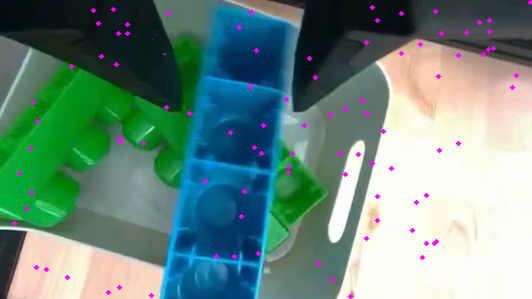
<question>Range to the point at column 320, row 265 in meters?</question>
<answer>0.152 m.</answer>
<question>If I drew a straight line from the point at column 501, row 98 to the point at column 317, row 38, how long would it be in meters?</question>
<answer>It comes to 0.251 m.</answer>
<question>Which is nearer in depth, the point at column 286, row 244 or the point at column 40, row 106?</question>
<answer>the point at column 40, row 106</answer>
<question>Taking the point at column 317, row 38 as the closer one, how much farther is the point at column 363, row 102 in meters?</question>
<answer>Approximately 0.087 m.</answer>
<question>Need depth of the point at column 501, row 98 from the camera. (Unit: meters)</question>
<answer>I'd say 0.245 m.</answer>
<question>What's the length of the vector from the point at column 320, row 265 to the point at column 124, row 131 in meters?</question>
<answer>They're about 0.137 m apart.</answer>
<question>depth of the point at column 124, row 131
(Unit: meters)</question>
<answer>The camera is 0.179 m from the point at column 124, row 131.</answer>
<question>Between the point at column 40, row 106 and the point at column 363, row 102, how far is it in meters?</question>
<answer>Just about 0.159 m.</answer>
